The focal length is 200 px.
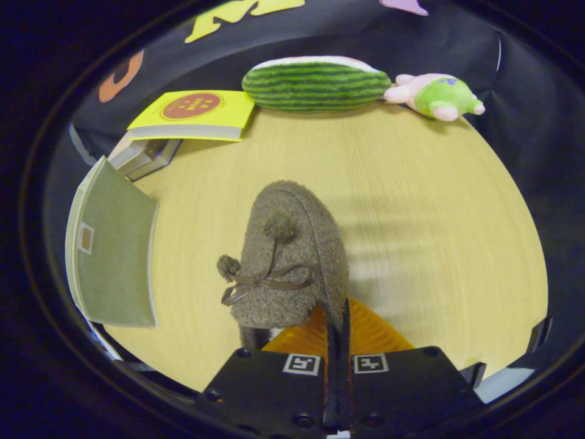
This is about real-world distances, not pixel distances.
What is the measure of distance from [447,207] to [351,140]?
187 mm

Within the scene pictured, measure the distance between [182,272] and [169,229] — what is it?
0.297 feet

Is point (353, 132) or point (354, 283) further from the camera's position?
point (353, 132)

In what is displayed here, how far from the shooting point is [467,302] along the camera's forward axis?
0.451 feet

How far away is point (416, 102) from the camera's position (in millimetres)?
237

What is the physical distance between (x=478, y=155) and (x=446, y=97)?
135 millimetres

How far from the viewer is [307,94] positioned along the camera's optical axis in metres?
0.269

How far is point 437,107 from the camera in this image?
0.202 metres

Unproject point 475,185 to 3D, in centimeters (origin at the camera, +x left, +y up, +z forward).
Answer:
(-26.5, 6.3, 19.2)

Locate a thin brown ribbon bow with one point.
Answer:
(264, 281)

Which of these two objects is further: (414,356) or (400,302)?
(400,302)

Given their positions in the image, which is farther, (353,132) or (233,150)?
(233,150)

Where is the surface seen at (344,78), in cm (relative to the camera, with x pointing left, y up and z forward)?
(-6.4, 26.1, 22.7)

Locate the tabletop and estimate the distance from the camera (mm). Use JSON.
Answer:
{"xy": [429, 214], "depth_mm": 198}

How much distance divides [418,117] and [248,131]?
0.336 meters

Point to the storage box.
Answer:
(115,244)

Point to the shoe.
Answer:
[292, 263]

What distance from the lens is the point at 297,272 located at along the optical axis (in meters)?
0.116

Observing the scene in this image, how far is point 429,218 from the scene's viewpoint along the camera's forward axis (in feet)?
0.642

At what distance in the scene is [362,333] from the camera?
8.6 centimetres

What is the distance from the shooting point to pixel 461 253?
0.541ft
